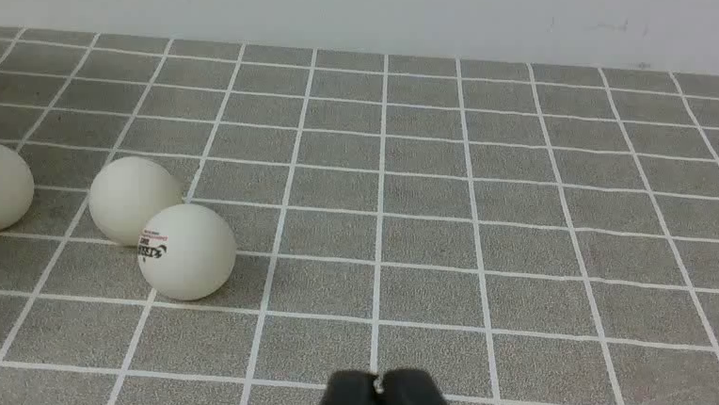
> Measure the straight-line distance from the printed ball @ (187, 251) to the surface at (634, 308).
19.5 centimetres.
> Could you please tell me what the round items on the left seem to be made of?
Smooth white plastic
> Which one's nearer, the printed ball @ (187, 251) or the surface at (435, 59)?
The printed ball @ (187, 251).
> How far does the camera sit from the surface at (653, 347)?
35.7 centimetres.
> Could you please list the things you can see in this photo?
Three white balls, dark gripper tips, gridded surface, pale wall
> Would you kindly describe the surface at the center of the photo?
It is a flat, speckled grey surface marked with a grid of white lines.
